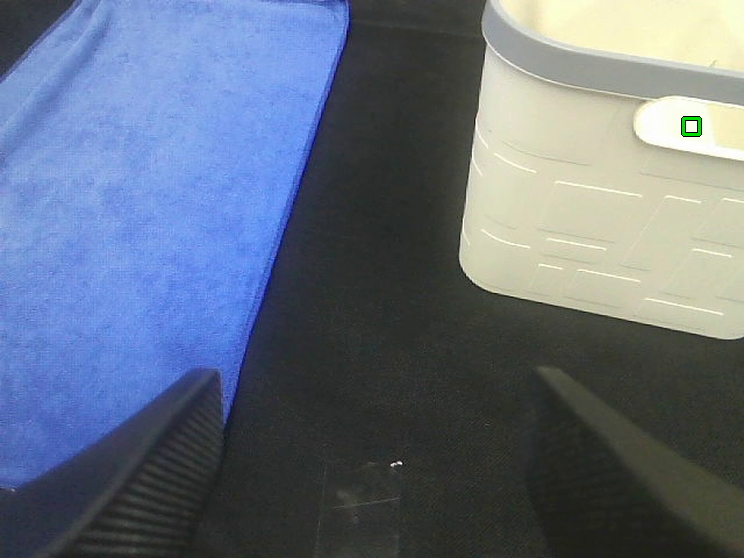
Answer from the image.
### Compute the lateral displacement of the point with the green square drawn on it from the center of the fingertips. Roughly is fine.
Roughly 152 millimetres right.

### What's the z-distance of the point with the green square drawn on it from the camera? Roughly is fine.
Roughly 274 millimetres from the viewpoint.

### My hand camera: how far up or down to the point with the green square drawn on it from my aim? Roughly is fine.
33 millimetres up relative to the gripper axis.

